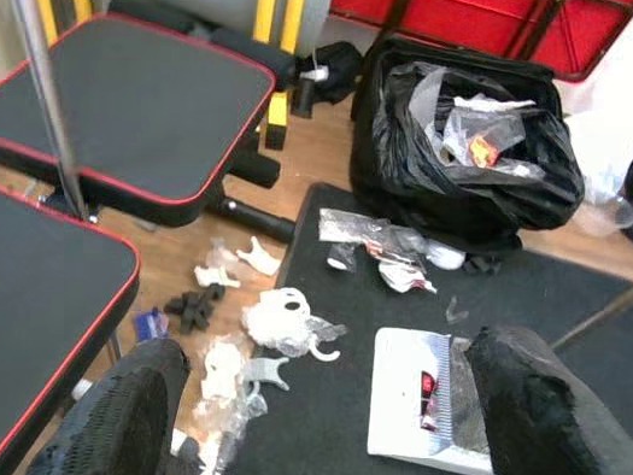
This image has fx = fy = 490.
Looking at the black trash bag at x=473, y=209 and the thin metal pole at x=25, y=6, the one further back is the black trash bag.
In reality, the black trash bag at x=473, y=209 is 51.3 centimetres wide.
